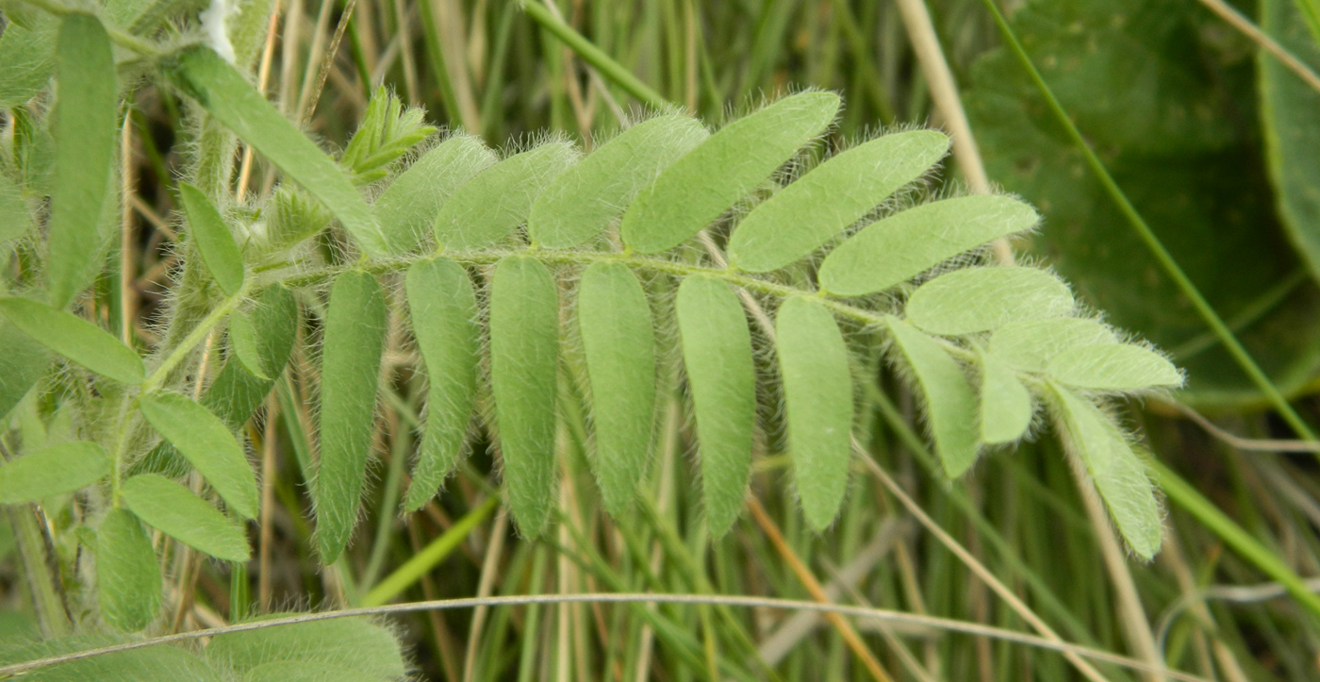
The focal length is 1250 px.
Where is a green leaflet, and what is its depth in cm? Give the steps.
Position in the image: (81, 154)
Opposite edges: (62, 307), (89, 16)
Size in pixels = √((89 − 62)² + (307 − 16)²) = 292 px
Actual size ≈ 2.0 cm
Distance = focal length × actual size ÷ size in pixels = 1250 × 2.0 ÷ 292 = 8.6 cm
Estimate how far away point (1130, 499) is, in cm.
10.6
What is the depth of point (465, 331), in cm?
11.2
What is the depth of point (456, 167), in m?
0.12
